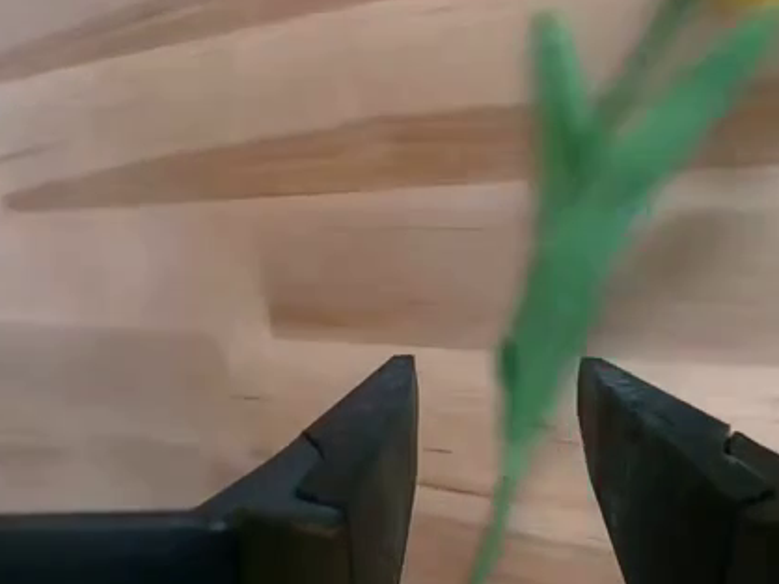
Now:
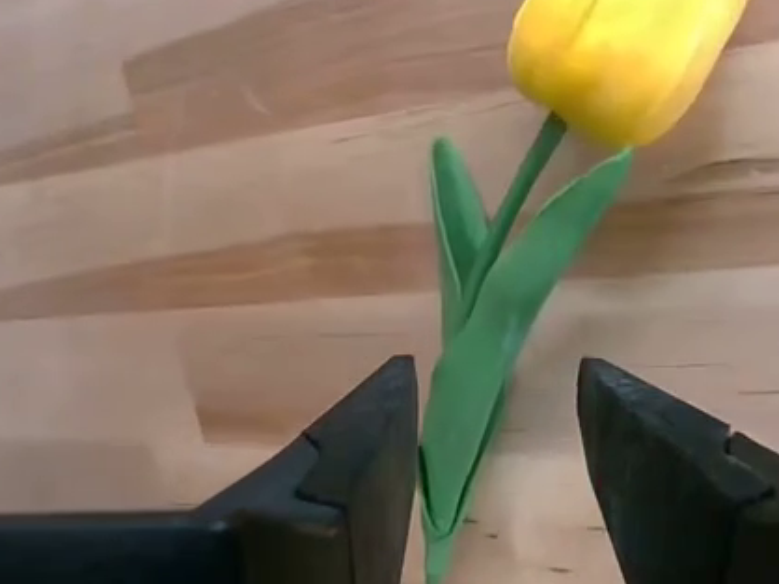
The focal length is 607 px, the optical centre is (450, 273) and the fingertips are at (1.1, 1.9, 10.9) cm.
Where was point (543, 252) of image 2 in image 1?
[654, 139]
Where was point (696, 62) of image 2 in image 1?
out of view
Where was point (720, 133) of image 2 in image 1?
out of view
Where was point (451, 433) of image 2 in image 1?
[541, 338]
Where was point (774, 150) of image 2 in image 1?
out of view
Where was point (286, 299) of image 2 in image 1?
[368, 188]
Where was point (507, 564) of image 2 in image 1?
[578, 472]
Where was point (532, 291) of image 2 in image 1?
[637, 183]
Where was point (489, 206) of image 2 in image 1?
[601, 84]
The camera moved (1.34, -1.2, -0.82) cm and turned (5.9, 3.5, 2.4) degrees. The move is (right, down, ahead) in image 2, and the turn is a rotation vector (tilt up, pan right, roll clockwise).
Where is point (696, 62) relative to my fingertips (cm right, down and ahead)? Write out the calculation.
Match in image 1: out of view, so can't triangulate
Depth ≈ 9.8 cm
Right of the camera = (x − centre x) × depth / focal length = (696 − 450) × 9.8 / 607 = 4.0 cm
Down from the camera = (y − centre y) × depth / focal length = (62 − 273) × 9.8 / 607 = -3.4 cm
Offset = (right, down, depth) − fingertips = (4.0, -3.4, 9.8) − (1.1, 1.9, 10.9) = (2.9, -5.3, -1.1) cm
Between the fingers? no
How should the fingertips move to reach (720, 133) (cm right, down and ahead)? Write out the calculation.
Match in image 1: out of view, so can't triangulate
Depth ≈ 12.3 cm
Right of the camera = (x − centre x) × depth / focal length = (720 − 450) × 12.3 / 607 = 5.5 cm
Down from the camera = (y − centre y) × depth / focal length = (133 − 273) × 12.3 / 607 = -2.8 cm
Offset = (right, down, depth) − fingertips = (5.5, -2.8, 12.3) − (1.1, 1.9, 10.9) = (4.4, -4.7, 1.4) cm
Between the fingers? no
